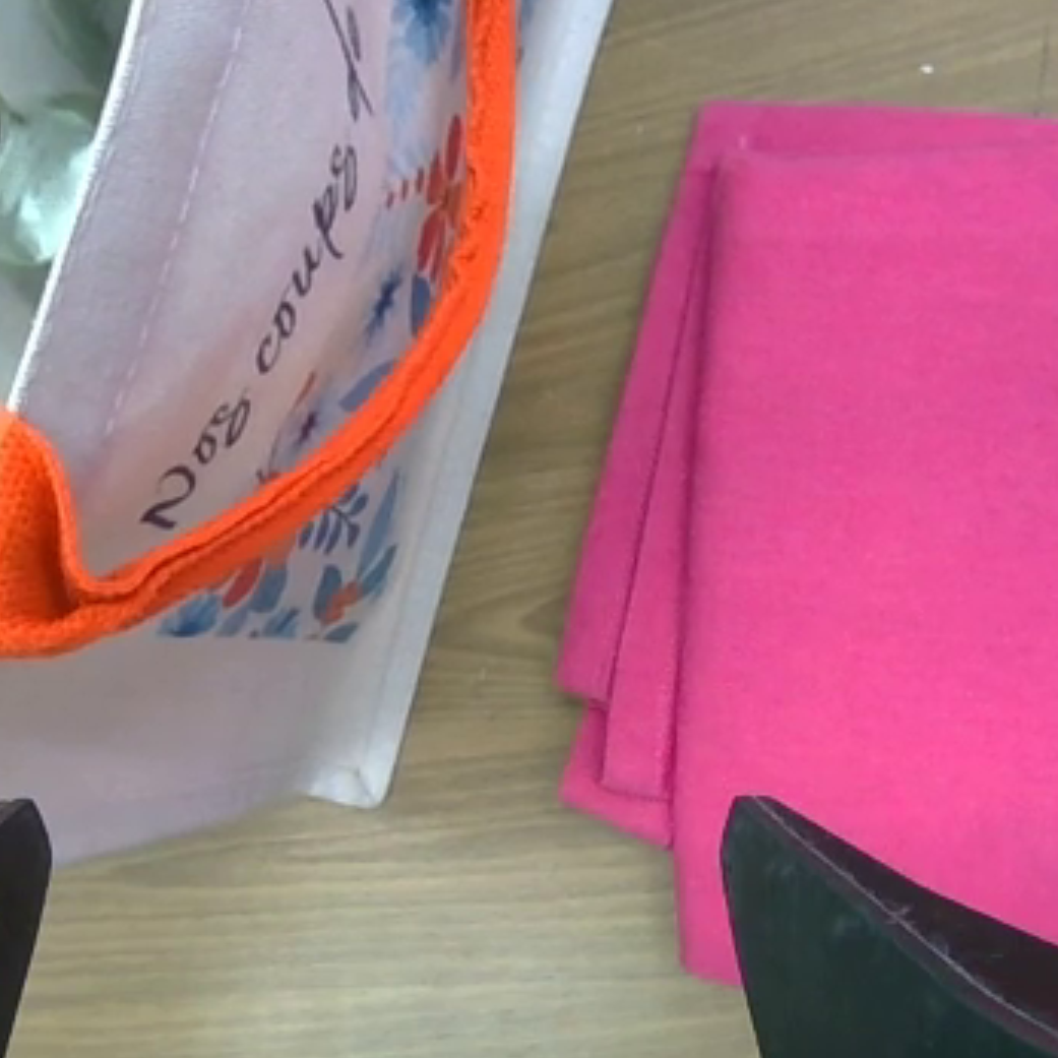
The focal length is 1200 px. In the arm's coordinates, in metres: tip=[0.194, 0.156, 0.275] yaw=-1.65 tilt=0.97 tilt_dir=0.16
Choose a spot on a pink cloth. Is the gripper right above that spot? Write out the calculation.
Pink cloth: pixel (1004, 498)
Going straight down, the gripper lands at: (656, 779)
Error right in the picture ≈ 0.100 m
Error up in the picture ≈ 0.078 m
Picture right, in the arm's axes = (cos(yaw), sin(yaw)) = (cos(-1.65), sin(-1.65)) = (-0.079, -0.997)
Picture up, in the arm's axes = (-sin(yaw), cos(yaw)) = (0.997, -0.079)
Move = error right × picture right + error up × picture up = 0.100 × (-0.079, -0.997) + 0.078 × (0.997, -0.079) = (0.070, -0.106) m
Goal = tip + move = (0.194, 0.156) + (0.070, -0.106) = (0.264, 0.050) m
Length of the move = √(0.070² + (-0.106)²) = 0.127 m
Lined up (within 0.02 m)? 0.127 ≥ 0.02, so no
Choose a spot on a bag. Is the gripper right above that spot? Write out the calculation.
Bag: pixel (135, 608)
Going straight down, the gripper lands at: (656, 779)
Error right in the picture ≈ -0.058 m
Error up in the picture ≈ 0.035 m
Picture right, in the arm's axes = (cos(yaw), sin(yaw)) = (cos(-1.65), sin(-1.65)) = (-0.079, -0.997)
Picture up, in the arm's axes = (-sin(yaw), cos(yaw)) = (0.997, -0.079)
Move = error right × picture right + error up × picture up = -0.058 × (-0.079, -0.997) + 0.035 × (0.997, -0.079) = (0.039, 0.055) m
Goal = tip + move = (0.194, 0.156) + (0.039, 0.055) = (0.233, 0.211) m
Length of the move = √(0.039² + 0.055²) = 0.067 m
Lined up (within 0.02 m)? 0.067 ≥ 0.02, so no
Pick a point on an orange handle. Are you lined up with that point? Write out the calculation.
Orange handle: pixel (7, 593)
Going straight down, the gripper lands at: (656, 779)
Error right in the picture ≈ -0.066 m
Error up in the picture ≈ 0.035 m
Picture right, in the arm's axes = (cos(yaw), sin(yaw)) = (cos(-1.65), sin(-1.65)) = (-0.079, -0.997)
Picture up, in the arm's axes = (-sin(yaw), cos(yaw)) = (0.997, -0.079)
Move = error right × picture right + error up × picture up = -0.066 × (-0.079, -0.997) + 0.035 × (0.997, -0.079) = (0.040, 0.063) m
Goal = tip + move = (0.194, 0.156) + (0.040, 0.063) = (0.234, 0.219) m
Length of the move = √(0.040² + 0.063²) = 0.075 m
Lined up (within 0.02 m)? 0.075 ≥ 0.02, so no
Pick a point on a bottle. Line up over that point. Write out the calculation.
Bottle: pixel (13, 163)
Going straight down, the gripper lands at: (656, 779)
Error right in the picture ≈ -0.140 m
Error up in the picture ≈ 0.160 m
Picture right, in the arm's axes = (cos(yaw), sin(yaw)) = (cos(-1.65), sin(-1.65)) = (-0.079, -0.997)
Picture up, in the arm's axes = (-sin(yaw), cos(yaw)) = (0.997, -0.079)
Move = error right × picture right + error up × picture up = -0.140 × (-0.079, -0.997) + 0.160 × (0.997, -0.079) = (0.171, 0.127) m
Goal = tip + move = (0.194, 0.156) + (0.171, 0.127) = (0.365, 0.283) m
Length of the move = √(0.171² + 0.127²) = 0.213 m
Lined up already (within 0.02 m)? 0.213 ≥ 0.02, so no
